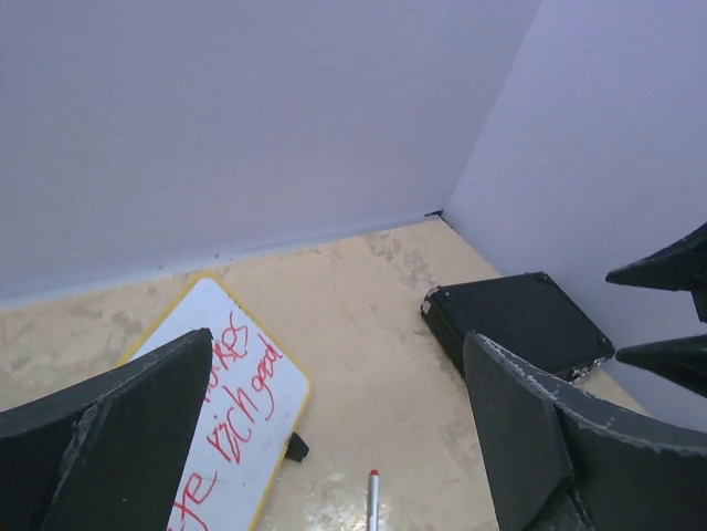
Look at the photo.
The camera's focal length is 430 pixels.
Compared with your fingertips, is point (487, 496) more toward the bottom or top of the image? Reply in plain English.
Point (487, 496) is closer to the bottom edge than the fingertips.
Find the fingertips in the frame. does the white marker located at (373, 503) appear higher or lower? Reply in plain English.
The white marker located at (373, 503) is lower in the frame.
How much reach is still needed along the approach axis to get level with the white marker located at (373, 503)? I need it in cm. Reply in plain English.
4.9 centimetres or so.
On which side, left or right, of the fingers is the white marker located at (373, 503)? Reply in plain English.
Right, no doubt.
